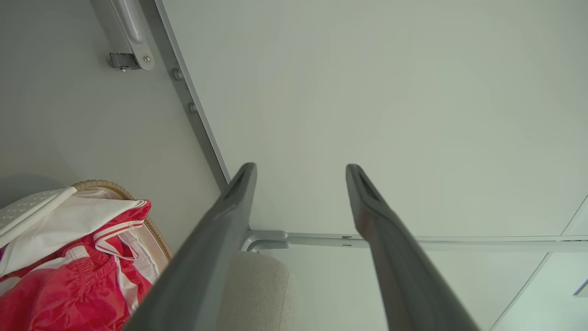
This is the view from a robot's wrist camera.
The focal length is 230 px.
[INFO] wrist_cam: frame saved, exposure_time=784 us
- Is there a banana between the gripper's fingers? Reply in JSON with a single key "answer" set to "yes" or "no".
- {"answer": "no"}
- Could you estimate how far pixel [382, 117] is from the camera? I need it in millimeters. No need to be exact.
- 601 millimeters
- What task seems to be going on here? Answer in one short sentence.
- The gripper may be about to handle laundry, though it isn't holding anything yet.
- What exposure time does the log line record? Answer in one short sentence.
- The log line records an exposure time of 784 us.
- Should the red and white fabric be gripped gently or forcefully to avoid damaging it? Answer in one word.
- Gently
